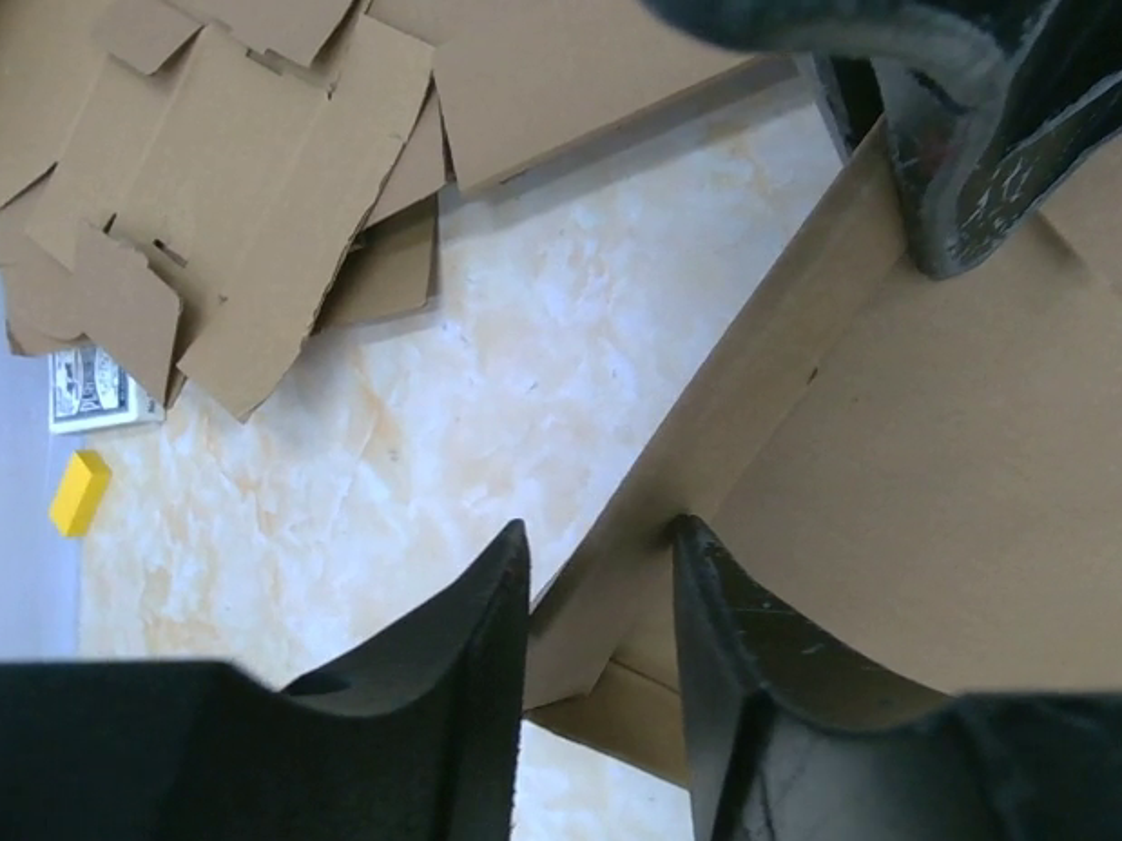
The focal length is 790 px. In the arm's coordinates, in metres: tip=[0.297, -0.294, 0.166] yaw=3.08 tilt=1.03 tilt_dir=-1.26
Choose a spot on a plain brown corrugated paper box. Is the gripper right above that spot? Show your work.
Plain brown corrugated paper box: pixel (1019, 461)
Spot straight below the gripper: (607, 536)
Gap right in the image ≈ 0.067 m
Gap up in the image ≈ 0.015 m
Image right, in the arm's axes = (cos(yaw), sin(yaw)) = (cos(3.08), sin(3.08)) = (-0.998, 0.062)
Image up, in the arm's axes = (-sin(yaw), cos(yaw)) = (-0.062, -0.998)
Move = gap right * image right + gap up * image up = 0.067 * (-0.998, 0.062) + 0.015 * (-0.062, -0.998) = (-0.068, -0.011) m
New position = tip + move = (0.297, -0.294) + (-0.068, -0.011) = (0.229, -0.305) m
Length of the move = sqrt((-0.068)^2 + (-0.011)^2) = 0.069 m
Lined up (within 0.02 m)? 0.069 >= 0.02, so no
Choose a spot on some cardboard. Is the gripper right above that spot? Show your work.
Cardboard: pixel (564, 67)
Spot straight below the gripper: (607, 536)
Gap right in the image ≈ -0.083 m
Gap up in the image ≈ 0.165 m
Image right, in the arm's axes = (cos(yaw), sin(yaw)) = (cos(3.08), sin(3.08)) = (-0.998, 0.062)
Image up, in the arm's axes = (-sin(yaw), cos(yaw)) = (-0.062, -0.998)
Move = gap right * image right + gap up * image up = -0.083 * (-0.998, 0.062) + 0.165 * (-0.062, -0.998) = (0.073, -0.170) m
New position = tip + move = (0.297, -0.294) + (0.073, -0.170) = (0.370, -0.464) m
Length of the move = sqrt(0.073^2 + (-0.170)^2) = 0.185 m
Lined up (within 0.02 m)? 0.185 >= 0.02, so no
